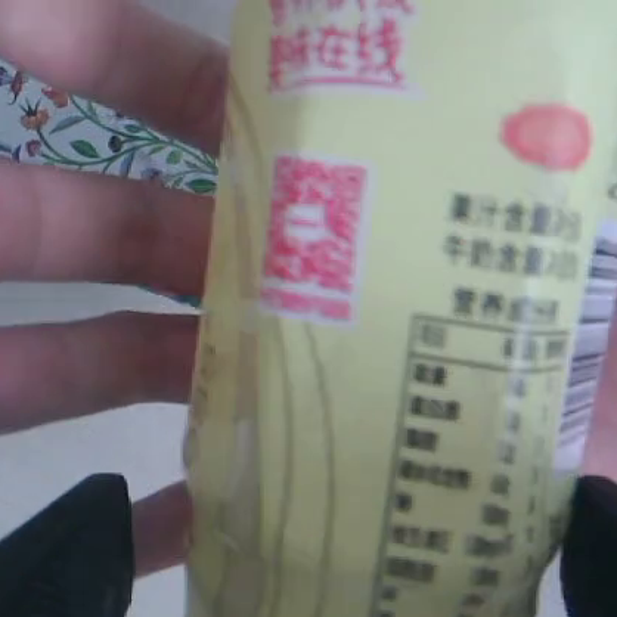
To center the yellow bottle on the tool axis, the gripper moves 7 mm to the right and 63 mm up.
